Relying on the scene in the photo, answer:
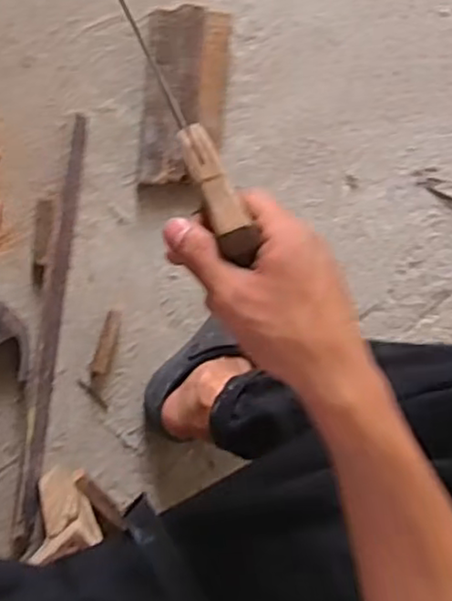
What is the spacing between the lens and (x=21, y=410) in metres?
0.75

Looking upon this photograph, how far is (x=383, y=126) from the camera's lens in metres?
0.90

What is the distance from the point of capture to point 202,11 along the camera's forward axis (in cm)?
78.5

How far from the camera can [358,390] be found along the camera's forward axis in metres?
0.35

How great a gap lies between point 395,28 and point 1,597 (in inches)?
32.09

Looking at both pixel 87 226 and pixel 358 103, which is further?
pixel 358 103

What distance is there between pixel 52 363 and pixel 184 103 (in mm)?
348

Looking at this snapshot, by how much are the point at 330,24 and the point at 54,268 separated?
18.54 inches

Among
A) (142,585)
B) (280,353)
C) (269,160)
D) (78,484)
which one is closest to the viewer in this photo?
(280,353)

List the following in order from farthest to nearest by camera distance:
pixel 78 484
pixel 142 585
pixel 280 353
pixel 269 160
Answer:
pixel 269 160
pixel 78 484
pixel 142 585
pixel 280 353

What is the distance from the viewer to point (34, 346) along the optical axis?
2.415ft

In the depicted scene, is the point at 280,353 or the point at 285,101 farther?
the point at 285,101

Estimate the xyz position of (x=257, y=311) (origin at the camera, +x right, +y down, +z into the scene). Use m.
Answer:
(0.013, 0.006, 0.344)

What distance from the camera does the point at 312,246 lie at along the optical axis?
1.170 ft

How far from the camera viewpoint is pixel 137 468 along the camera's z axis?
2.618 ft

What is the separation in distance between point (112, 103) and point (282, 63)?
22.3 centimetres

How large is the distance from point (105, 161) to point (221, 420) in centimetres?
34.3

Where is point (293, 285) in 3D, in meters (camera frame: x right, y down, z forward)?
(0.031, -0.007, 0.345)

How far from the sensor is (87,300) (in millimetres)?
772

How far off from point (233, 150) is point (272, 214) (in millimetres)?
483

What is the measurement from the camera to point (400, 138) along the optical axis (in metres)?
0.90

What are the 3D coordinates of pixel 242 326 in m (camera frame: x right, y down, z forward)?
(0.006, 0.014, 0.348)
